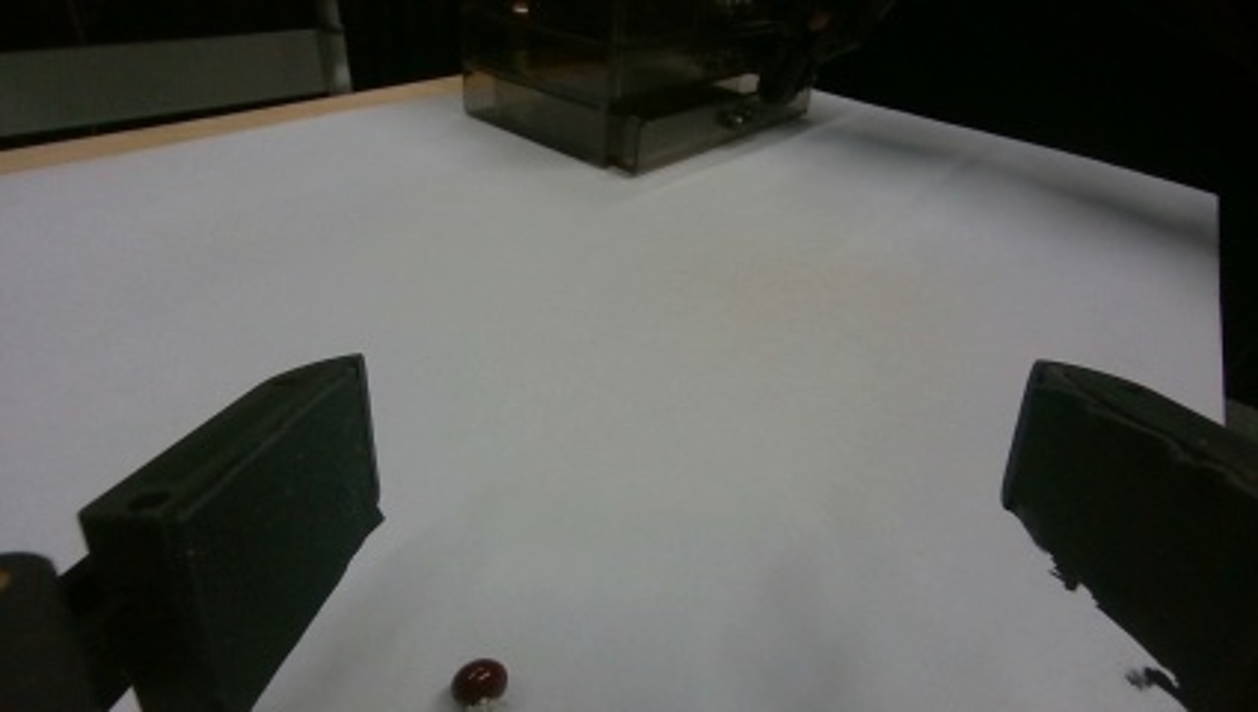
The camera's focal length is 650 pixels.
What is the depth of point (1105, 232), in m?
0.387
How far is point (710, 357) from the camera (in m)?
0.247
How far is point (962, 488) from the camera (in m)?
0.204
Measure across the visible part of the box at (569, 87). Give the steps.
True size ≈ 20.7 cm
Edges: (467, 87), (755, 87)
Apparent size = 755 - 467 = 288 px
